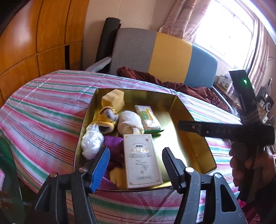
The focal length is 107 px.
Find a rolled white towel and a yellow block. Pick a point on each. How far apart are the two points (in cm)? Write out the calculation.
Rolled white towel: pixel (128, 122), depth ≈ 22.3 cm
Yellow block: pixel (114, 99), depth ≈ 26.8 cm
Gap across the image ≈ 7.2 cm
Depth gap = 26.8 − 22.3 = 4.5 cm
Distance = √(gap across the image² + depth gap²) = √(7.2² + 4.5²) = 8.5 cm
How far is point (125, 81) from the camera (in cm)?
47.3
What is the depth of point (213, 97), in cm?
68.2
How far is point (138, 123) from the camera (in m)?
0.233
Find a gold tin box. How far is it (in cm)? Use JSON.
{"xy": [183, 110], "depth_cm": 31.3}
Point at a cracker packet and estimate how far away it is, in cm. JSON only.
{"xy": [148, 118], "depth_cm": 28.3}
